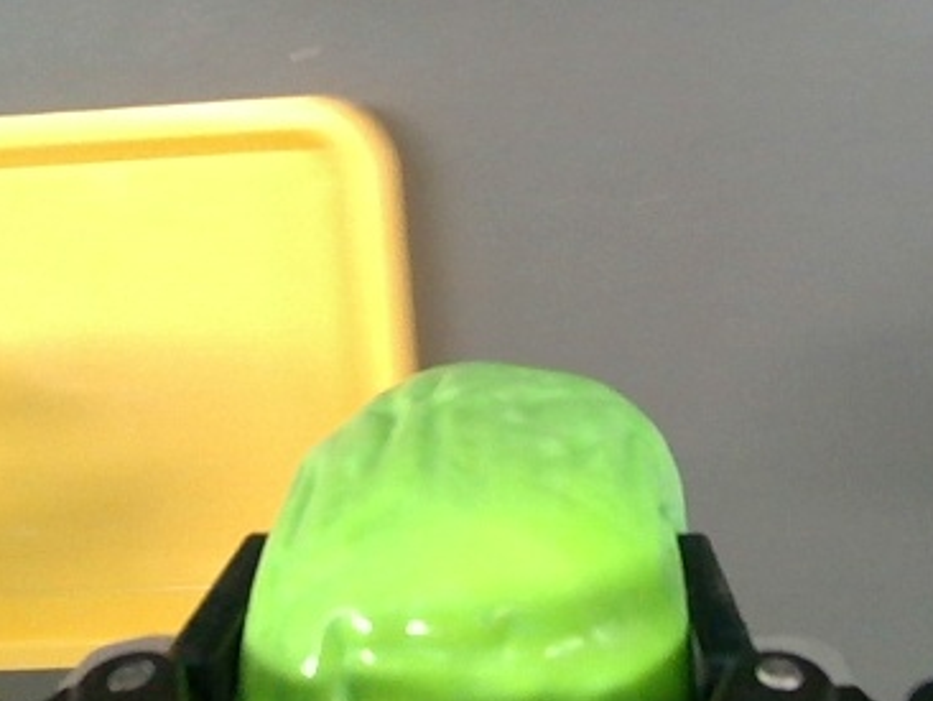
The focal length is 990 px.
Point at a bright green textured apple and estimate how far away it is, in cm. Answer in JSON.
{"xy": [467, 664], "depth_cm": 11.3}
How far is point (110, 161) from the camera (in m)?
0.46
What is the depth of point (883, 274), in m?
0.46
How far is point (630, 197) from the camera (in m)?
0.46
